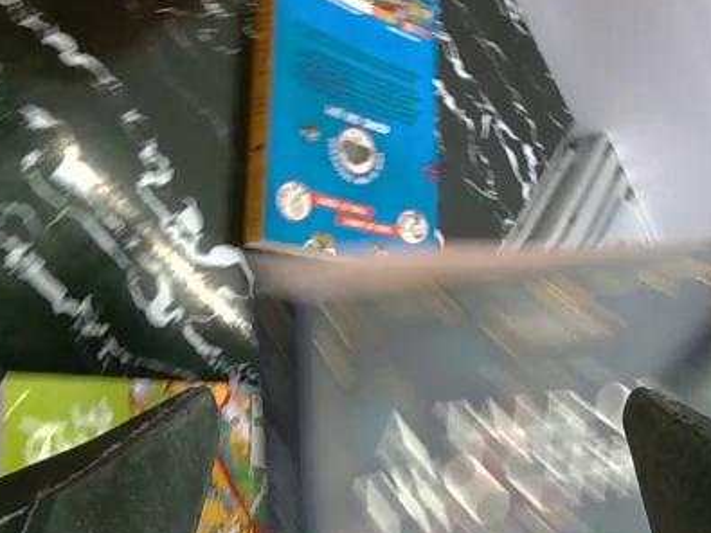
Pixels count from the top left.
What is the depth value of the surface at (47, 45)? Tell me briefly.
35.7 centimetres, roughly.
What is the depth value of the surface at (119, 108)? Tell me briefly.
37.8 centimetres, roughly.
What is the depth value of the surface at (425, 202)? Tell me briefly.
48.4 centimetres, roughly.
What is the depth value of the surface at (465, 69)? Tell me briefly.
57.6 centimetres, roughly.
What is the depth value of the surface at (173, 433)? Tell me briefly.
12.4 centimetres, roughly.
What is the depth value of the surface at (116, 364)? Tell me briefly.
36.2 centimetres, roughly.
